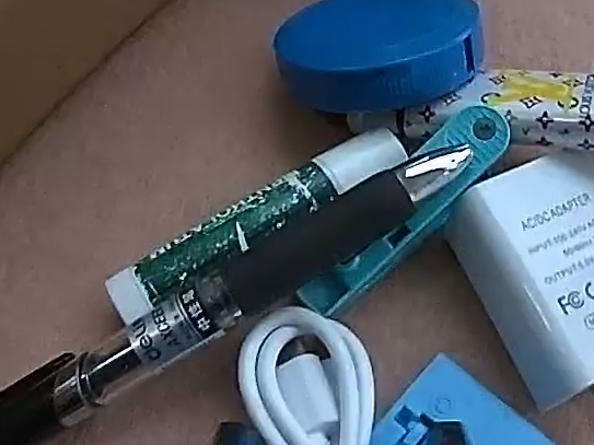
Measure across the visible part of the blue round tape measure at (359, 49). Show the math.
Real span ≈ 4.6 cm
Edge pixels: (276, 55), (481, 41)
Apparent span = √((481 − 276)² + (55 − 41)²) = 205 px
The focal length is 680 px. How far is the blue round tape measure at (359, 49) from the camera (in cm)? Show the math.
Depth = focal length × real span / apparent span = 680 × 4.6 / 205 = 15.3 cm
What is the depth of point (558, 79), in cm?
14.0
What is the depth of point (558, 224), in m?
0.13
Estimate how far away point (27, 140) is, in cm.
16.0
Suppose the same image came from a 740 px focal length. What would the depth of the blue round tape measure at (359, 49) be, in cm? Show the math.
Depth = focal length × real span / apparent span = 740 × 4.6 / 205 = 16.6 cm
